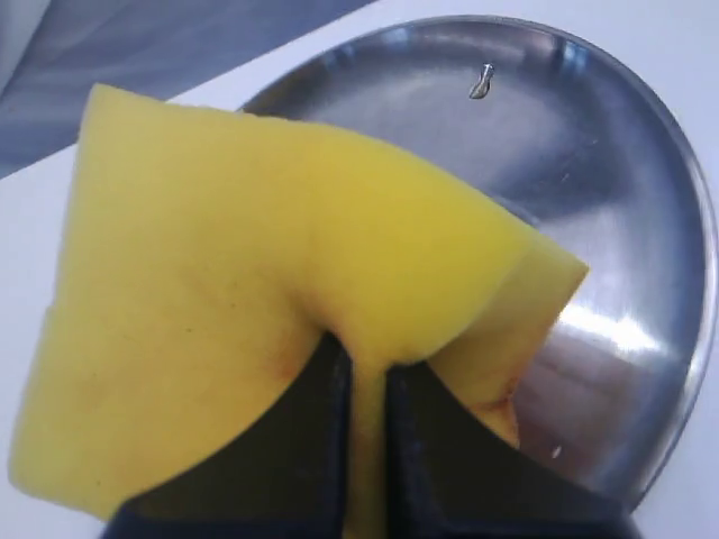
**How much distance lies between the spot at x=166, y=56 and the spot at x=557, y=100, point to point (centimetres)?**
82.8 cm.

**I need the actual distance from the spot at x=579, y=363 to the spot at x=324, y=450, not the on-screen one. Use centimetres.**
14.2 cm.

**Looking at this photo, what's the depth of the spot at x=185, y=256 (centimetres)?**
13.5 cm.

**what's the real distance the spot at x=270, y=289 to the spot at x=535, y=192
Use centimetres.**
13.4 cm.

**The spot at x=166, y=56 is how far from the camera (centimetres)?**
91.3 cm.

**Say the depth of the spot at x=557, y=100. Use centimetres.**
23.0 cm.

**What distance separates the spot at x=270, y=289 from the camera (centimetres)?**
13.0 cm.

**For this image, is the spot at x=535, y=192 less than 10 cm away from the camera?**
No.

